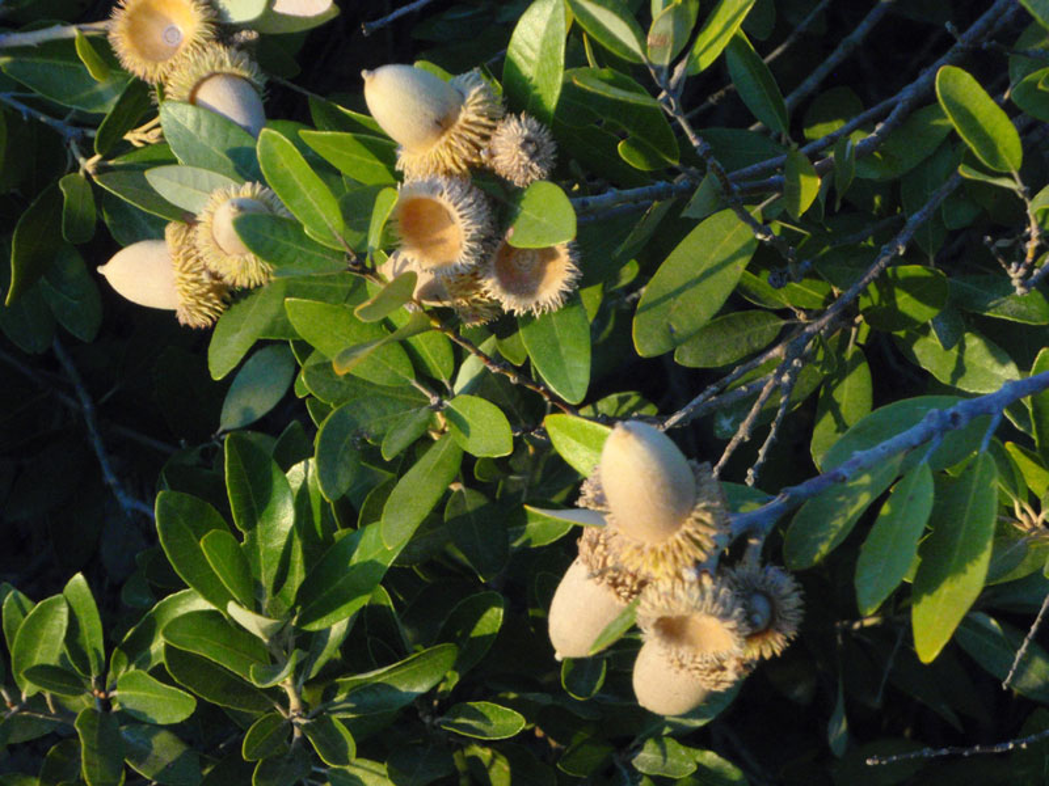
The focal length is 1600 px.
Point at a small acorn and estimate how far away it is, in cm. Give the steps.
Position in the image: (433, 117)
Endpoints: (365, 87), (485, 142)
Span in pixels = √((485 − 365)² + (142 − 87)²) = 132 px
Real span ≈ 2.8 cm
Distance = focal length × real span ÷ span in pixels = 1600 × 2.8 ÷ 132 = 33.9 cm
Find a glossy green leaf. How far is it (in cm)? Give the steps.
Position in the image: (893, 540)
Endpoints: (862, 613), (926, 464)
Span in pixels = √((926 − 862)² + (613 − 464)²) = 162 px
Real span ≈ 3.2 cm
Distance = focal length × real span ÷ span in pixels = 1600 × 3.2 ÷ 162 = 31.6 cm
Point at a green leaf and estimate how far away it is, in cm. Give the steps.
Position in the image: (953, 556)
Endpoints: (922, 660), (985, 453)
Span in pixels = √((985 − 922)² + (660 − 453)²) = 216 px
Real span ≈ 4.3 cm
Distance = focal length × real span ÷ span in pixels = 1600 × 4.3 ÷ 216 = 31.9 cm
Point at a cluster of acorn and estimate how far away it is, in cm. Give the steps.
Position in the image: (669, 575)
Endpoints: (606, 442), (724, 688)
Span in pixels = √((724 − 606)² + (688 − 442)²) = 273 px
Real span ≈ 5.3 cm
Distance = focal length × real span ÷ span in pixels = 1600 × 5.3 ÷ 273 = 31.1 cm
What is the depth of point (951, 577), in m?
0.319
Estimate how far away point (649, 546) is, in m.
0.302
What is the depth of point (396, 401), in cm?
39.4
